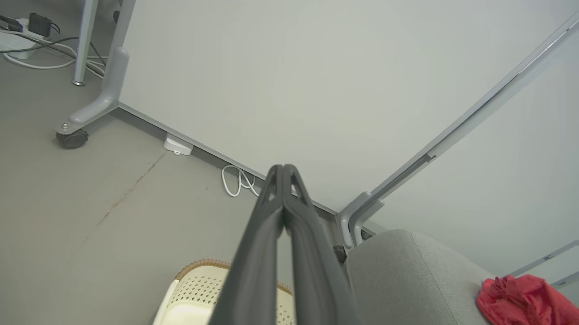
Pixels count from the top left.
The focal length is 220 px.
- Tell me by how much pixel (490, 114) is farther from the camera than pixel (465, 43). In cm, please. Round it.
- about 11cm
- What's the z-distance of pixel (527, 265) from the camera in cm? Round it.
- about 121cm
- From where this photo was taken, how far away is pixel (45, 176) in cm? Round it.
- about 50cm
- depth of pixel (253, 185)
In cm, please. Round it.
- about 91cm
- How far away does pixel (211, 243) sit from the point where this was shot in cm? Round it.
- about 63cm
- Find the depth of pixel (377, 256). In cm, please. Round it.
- about 63cm
